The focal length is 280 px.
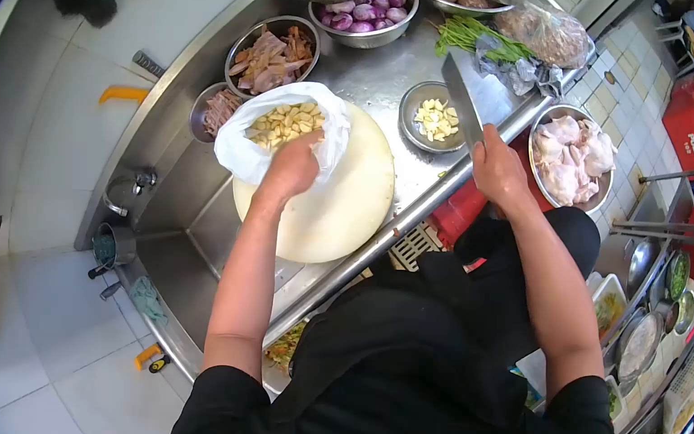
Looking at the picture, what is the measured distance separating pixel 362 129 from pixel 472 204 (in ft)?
1.877

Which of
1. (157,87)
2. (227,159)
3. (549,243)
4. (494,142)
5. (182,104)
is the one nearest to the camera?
(549,243)

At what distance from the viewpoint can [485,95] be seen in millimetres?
590

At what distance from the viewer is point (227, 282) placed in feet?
1.188

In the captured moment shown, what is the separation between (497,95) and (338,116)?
45.6cm

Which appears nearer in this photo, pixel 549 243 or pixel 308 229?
pixel 549 243

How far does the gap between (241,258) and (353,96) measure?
1.560ft

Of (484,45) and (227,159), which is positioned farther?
(484,45)

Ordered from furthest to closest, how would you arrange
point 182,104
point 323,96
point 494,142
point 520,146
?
1. point 520,146
2. point 182,104
3. point 323,96
4. point 494,142

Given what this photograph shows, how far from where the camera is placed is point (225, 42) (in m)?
0.585

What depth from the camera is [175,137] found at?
2.380ft

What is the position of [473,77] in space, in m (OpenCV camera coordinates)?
(0.320, -0.364, 0.592)

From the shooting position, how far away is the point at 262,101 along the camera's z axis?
0.452 m

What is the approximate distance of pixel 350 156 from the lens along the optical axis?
55.8cm

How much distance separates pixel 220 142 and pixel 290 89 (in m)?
0.168

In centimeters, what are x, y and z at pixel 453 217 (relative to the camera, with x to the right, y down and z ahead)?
(34.0, -0.1, 84.1)

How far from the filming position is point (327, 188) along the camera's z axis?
1.872 feet

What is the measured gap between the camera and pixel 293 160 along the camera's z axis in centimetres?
40.1

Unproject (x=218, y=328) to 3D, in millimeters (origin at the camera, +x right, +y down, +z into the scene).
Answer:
(-191, 160, 352)

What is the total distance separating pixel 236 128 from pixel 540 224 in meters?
0.525

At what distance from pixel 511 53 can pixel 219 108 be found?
0.797 meters

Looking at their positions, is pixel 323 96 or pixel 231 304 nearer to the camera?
pixel 231 304

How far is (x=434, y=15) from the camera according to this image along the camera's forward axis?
60.1 centimetres
